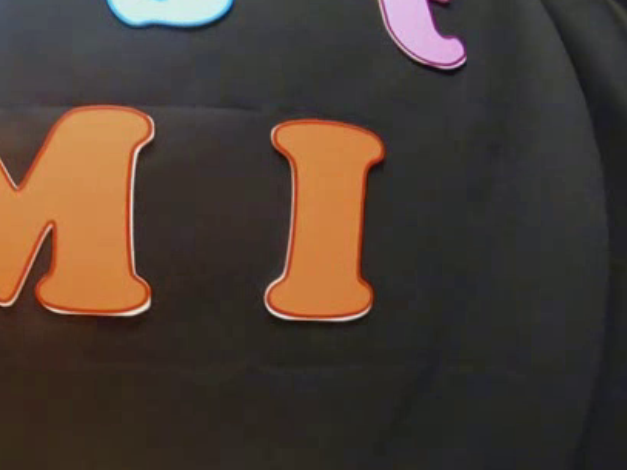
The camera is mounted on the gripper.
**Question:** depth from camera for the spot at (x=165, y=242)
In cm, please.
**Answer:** Somewhere near 59.3 cm.

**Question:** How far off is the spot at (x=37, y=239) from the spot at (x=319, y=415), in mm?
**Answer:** Estimated: 474 mm.

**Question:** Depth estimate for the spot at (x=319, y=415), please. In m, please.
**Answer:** Close to 0.671 m.

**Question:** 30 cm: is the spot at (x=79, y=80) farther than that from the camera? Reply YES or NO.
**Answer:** YES

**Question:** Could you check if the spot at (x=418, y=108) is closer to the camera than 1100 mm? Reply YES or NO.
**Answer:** YES

